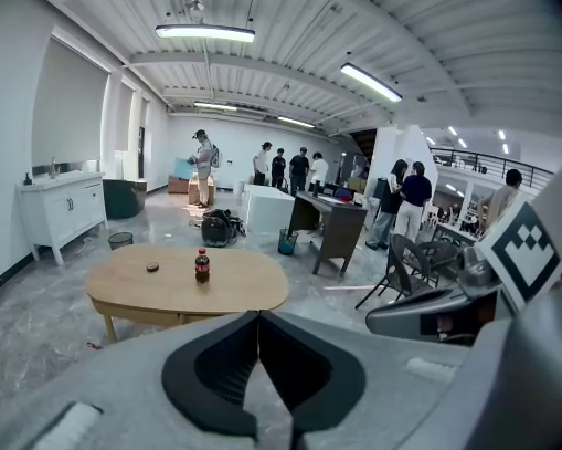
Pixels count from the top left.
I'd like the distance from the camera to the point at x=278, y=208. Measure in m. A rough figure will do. about 2.58 m
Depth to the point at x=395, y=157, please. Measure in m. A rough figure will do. about 3.49 m
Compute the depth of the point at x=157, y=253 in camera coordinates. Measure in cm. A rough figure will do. about 77 cm
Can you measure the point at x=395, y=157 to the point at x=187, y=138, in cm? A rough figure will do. about 603 cm
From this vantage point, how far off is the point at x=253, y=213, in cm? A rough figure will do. about 253 cm
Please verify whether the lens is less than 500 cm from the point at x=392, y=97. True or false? true
